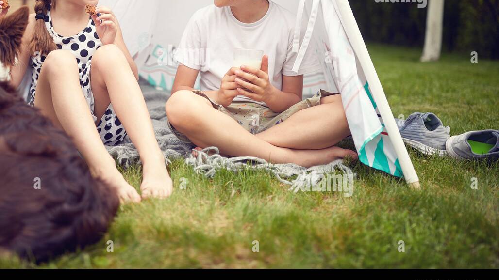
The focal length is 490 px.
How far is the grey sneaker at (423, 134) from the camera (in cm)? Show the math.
Opposite edges: (399, 132), (450, 132)
Real size across the line of sight ≈ 29.4 cm
Apparent size = 450 − 399 = 51 px
Depth = focal length × real size ÷ apparent size = 490 × 29.4 ÷ 51 = 282.5 cm
